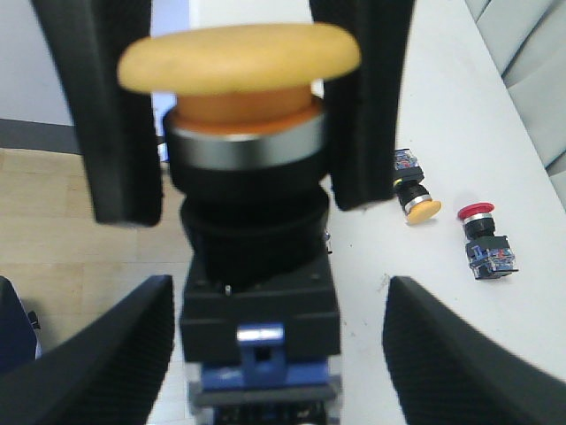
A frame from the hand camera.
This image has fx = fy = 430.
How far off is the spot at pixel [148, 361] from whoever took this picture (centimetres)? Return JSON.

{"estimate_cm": 9.6}

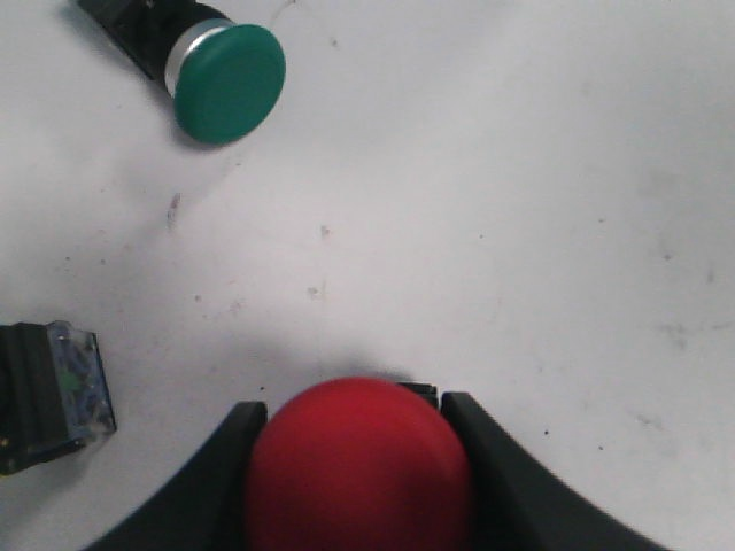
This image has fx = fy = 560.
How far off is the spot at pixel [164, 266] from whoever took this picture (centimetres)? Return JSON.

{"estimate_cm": 18.1}

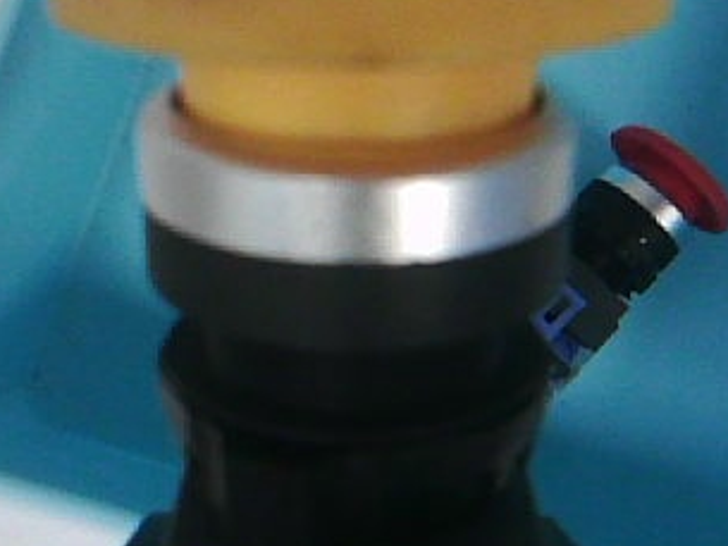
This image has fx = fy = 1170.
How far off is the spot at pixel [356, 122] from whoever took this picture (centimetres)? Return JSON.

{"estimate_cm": 7.9}

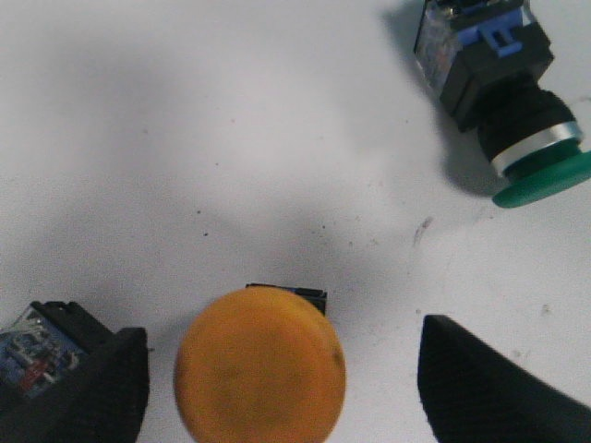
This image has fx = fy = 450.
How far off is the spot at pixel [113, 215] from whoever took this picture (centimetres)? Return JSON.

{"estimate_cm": 18.4}

